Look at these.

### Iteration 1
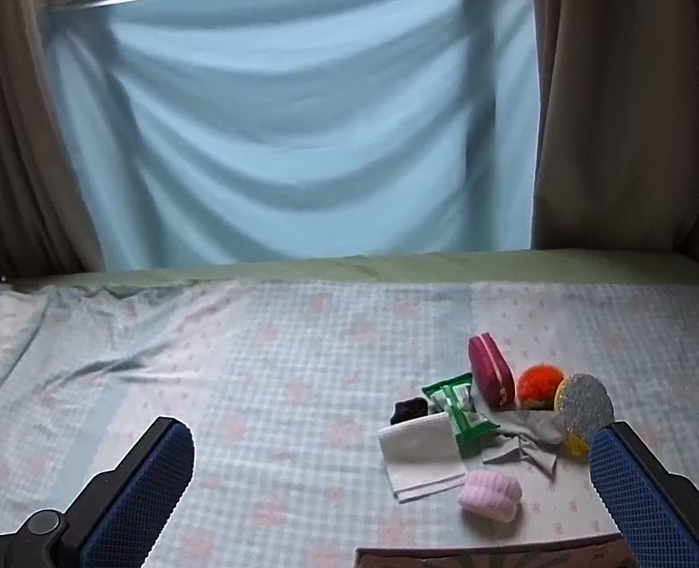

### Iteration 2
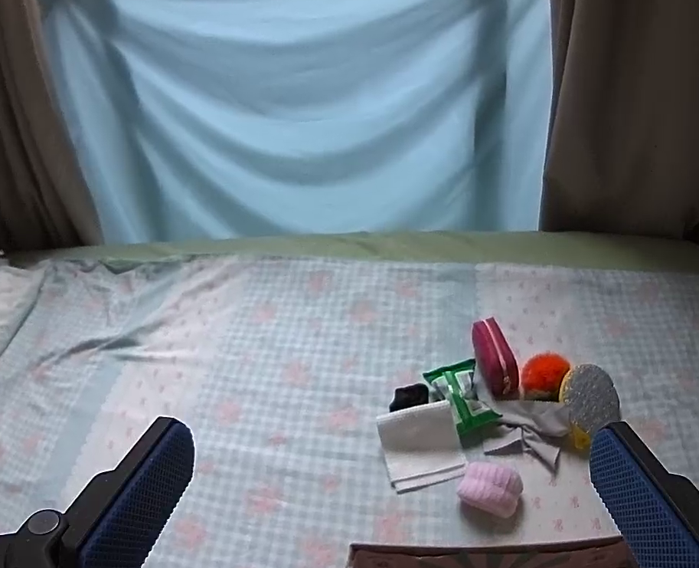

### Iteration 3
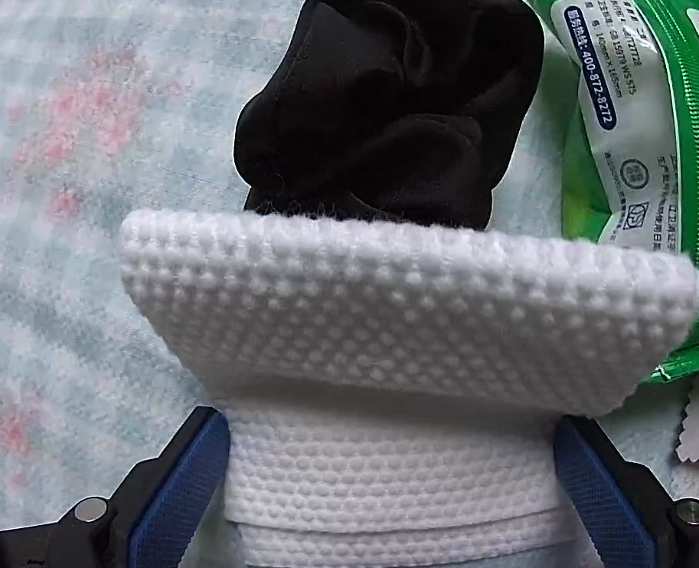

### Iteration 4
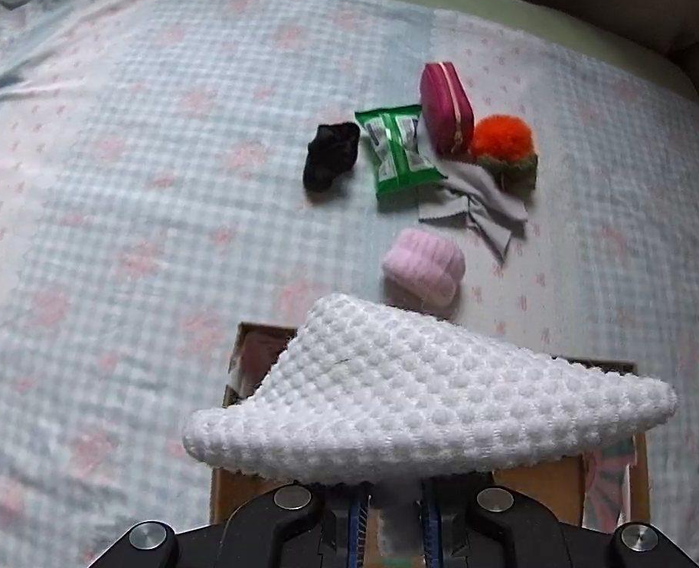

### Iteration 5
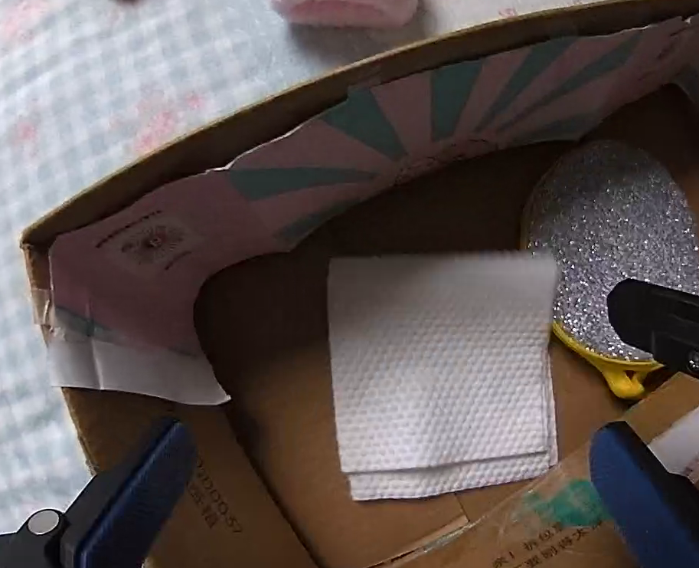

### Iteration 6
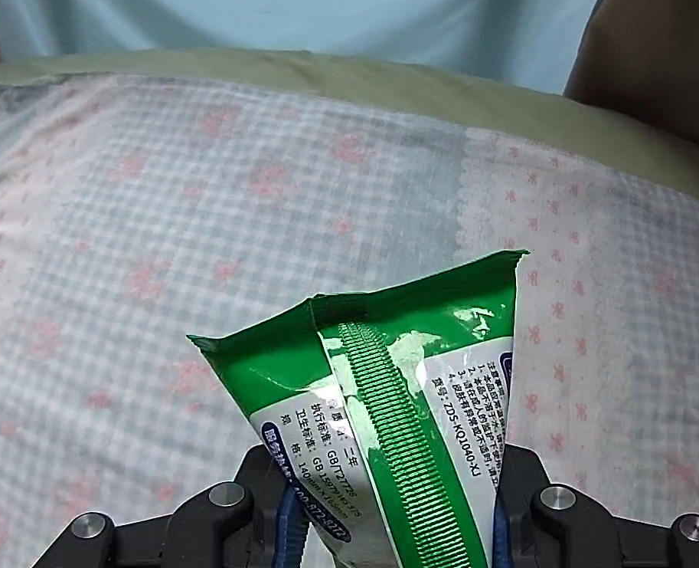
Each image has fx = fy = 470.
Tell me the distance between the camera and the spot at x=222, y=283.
Approx. 0.415 m
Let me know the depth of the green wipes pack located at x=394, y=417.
Approx. 0.088 m
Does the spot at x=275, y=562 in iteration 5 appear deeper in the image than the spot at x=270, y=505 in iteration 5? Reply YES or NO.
NO
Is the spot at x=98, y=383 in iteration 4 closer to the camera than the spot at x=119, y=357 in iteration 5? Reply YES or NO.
NO
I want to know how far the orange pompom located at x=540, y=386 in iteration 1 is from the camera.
Approx. 0.599 m
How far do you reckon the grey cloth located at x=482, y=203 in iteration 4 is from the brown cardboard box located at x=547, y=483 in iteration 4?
Approx. 0.295 m
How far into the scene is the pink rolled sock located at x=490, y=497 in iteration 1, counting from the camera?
Approx. 0.491 m
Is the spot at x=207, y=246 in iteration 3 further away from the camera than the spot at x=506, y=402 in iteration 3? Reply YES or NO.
NO
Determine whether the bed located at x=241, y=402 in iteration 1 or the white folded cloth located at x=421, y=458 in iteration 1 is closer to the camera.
The white folded cloth
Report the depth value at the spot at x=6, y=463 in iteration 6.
Approx. 0.323 m
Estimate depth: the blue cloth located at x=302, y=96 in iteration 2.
Approx. 1.034 m
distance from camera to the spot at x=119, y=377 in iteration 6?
Approx. 0.369 m
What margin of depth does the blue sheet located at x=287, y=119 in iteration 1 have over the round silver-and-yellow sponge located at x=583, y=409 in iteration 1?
Approx. 0.519 m
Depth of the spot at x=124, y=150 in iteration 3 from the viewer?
Approx. 0.119 m
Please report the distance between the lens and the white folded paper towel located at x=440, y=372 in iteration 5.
Approx. 0.195 m
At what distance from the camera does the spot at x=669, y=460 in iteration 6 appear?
Approx. 0.330 m
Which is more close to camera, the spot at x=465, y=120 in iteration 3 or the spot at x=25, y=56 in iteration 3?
The spot at x=465, y=120 in iteration 3
